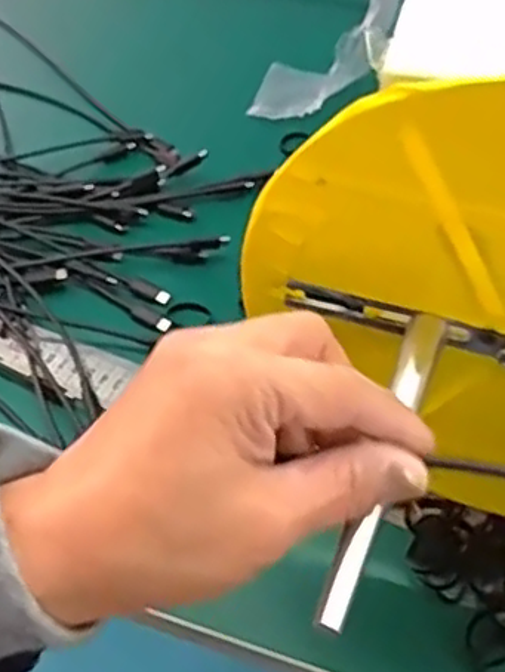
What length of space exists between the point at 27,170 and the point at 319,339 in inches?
17.99

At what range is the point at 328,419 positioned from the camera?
0.770 ft

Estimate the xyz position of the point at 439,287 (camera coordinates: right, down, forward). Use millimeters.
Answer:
(62, -16, 289)

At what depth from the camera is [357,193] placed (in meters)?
0.27

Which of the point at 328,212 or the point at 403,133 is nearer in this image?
the point at 403,133

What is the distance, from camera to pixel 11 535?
223 millimetres

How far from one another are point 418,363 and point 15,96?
22.52 inches

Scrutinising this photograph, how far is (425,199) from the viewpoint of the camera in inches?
10.38

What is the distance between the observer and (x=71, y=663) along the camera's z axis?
1.09m

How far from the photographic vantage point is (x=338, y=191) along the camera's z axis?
0.898 feet

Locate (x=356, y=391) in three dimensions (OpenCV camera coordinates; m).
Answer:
(0.028, 0.015, 0.236)

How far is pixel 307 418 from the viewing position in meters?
0.23

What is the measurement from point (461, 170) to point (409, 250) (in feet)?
0.12

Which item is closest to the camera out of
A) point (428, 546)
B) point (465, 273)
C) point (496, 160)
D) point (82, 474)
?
point (82, 474)

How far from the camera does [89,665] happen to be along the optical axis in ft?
3.62

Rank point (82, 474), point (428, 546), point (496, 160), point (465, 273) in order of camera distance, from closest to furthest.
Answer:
point (82, 474)
point (496, 160)
point (465, 273)
point (428, 546)

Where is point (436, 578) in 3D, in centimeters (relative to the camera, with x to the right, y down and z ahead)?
(8.6, 11.4, 40.4)

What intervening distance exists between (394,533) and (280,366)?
223 millimetres

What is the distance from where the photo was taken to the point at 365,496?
236 millimetres

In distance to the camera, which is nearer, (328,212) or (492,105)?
(492,105)

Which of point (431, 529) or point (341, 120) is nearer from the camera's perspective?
point (341, 120)

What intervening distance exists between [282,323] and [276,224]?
5.1 cm

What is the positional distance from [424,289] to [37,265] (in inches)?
13.29
